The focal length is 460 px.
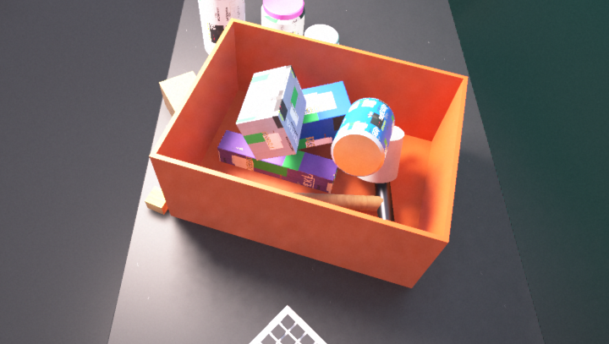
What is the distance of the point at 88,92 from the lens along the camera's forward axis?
1.990m

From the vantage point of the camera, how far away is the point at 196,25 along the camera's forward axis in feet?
3.285

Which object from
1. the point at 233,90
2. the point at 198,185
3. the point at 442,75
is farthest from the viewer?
the point at 233,90

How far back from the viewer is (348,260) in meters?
0.694

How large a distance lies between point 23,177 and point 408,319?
163.3 cm

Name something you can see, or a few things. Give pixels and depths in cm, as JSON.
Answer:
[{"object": "can", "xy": [364, 138], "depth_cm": 60.1}, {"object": "block", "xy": [156, 201], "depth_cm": 73.4}, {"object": "box", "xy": [280, 167], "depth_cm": 76.8}]

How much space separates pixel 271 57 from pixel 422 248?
0.422 metres

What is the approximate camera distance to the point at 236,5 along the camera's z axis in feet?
2.804

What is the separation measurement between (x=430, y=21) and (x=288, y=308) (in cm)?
74.7

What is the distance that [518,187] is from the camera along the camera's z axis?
188.2cm

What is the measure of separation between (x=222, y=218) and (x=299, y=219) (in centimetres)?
13.7

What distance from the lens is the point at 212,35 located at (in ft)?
2.962

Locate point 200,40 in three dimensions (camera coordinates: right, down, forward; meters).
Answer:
(-0.224, -0.283, 0.977)

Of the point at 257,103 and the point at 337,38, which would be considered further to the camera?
the point at 337,38

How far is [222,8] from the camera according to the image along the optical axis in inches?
33.23

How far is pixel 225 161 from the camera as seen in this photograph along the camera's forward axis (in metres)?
0.804

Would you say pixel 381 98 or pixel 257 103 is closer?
pixel 257 103

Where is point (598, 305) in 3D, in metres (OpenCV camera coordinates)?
(1.033, 0.470, 1.631)
